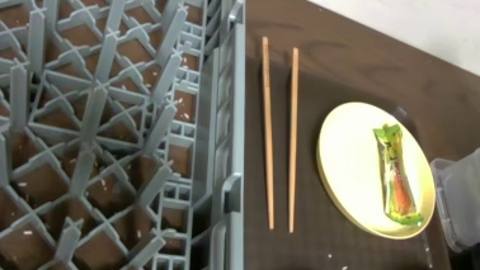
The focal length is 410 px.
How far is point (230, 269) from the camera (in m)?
0.28
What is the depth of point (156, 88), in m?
0.39
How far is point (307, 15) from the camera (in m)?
0.61
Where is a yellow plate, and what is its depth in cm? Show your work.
Pixel: (346, 147)
Endpoints: (341, 105), (408, 238)
Size in the image = √((408 − 341)² + (238 − 105)²) = 149 px
Physical size ≈ 18.4 cm
Distance = focal length × physical size / size in the image = 410 × 18.4 / 149 = 50.6 cm
